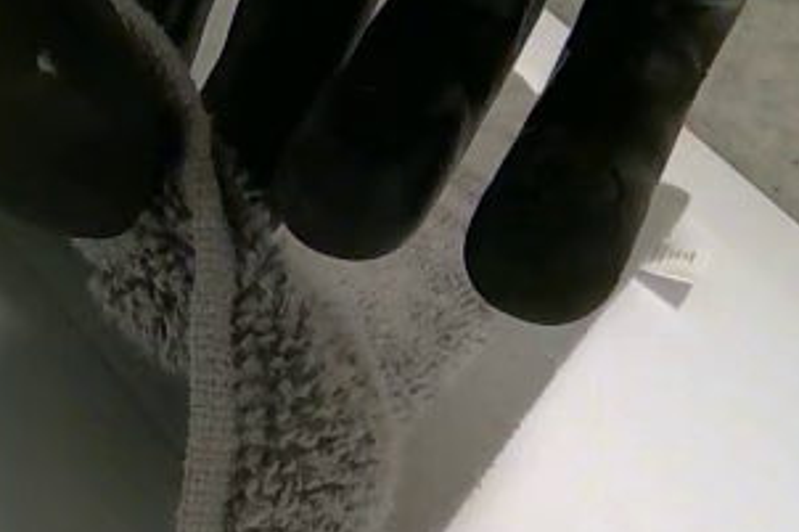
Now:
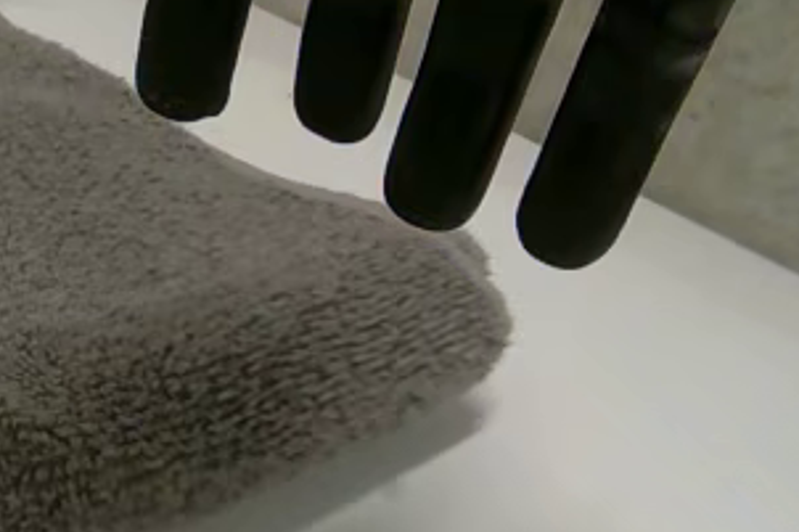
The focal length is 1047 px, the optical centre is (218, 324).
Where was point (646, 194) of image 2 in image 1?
hidden
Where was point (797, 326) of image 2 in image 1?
[740, 233]
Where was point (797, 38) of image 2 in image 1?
out of view
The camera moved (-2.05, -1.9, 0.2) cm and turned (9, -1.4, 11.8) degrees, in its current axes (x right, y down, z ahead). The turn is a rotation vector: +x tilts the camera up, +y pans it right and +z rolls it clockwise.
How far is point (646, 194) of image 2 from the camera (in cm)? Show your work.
In image 1: hidden, so can't triangulate
Estimated depth ≈ 64.5 cm
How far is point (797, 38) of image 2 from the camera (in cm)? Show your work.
In image 1: out of view, so can't triangulate
Estimated depth ≈ 58.3 cm
